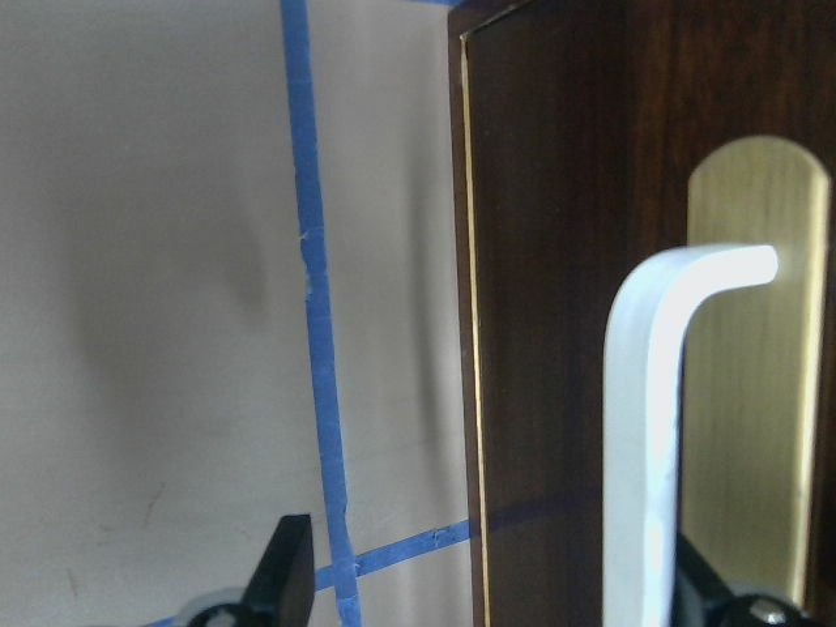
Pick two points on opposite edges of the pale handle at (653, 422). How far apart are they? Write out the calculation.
Physical span ≈ 7.8 cm
Endpoints: (603, 586), (708, 245)
Span in pixels = √((708 − 603)² + (586 − 245)²) = 357 px
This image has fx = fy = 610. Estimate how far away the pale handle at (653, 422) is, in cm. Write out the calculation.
Distance from the camera = focal length × physical span ÷ span in pixels = 610 × 7.8 ÷ 357 = 13.3 cm
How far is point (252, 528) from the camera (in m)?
0.246
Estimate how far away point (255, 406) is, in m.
0.239
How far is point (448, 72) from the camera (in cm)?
25.5
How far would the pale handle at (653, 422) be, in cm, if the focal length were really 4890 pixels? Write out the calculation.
Distance from the camera = focal length × physical span ÷ span in pixels = 4890 × 7.8 ÷ 357 = 106.8 cm
